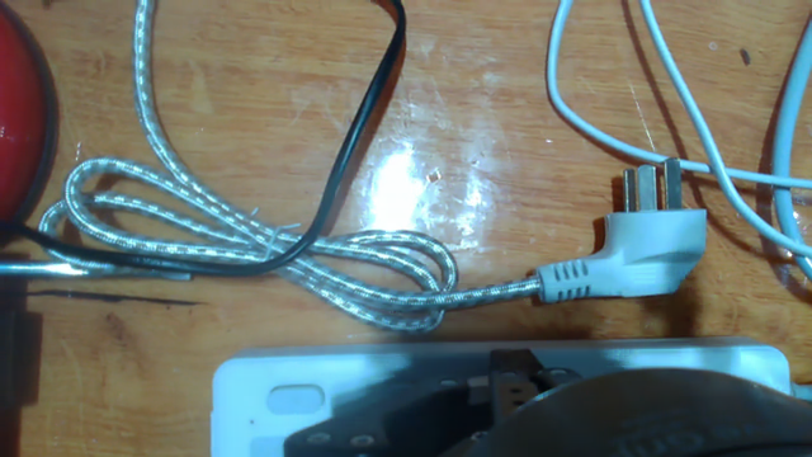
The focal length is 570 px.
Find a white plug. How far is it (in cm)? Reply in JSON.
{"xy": [652, 251], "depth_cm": 21.4}
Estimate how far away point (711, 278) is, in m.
0.245
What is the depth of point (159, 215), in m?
0.234
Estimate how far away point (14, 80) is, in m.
0.229
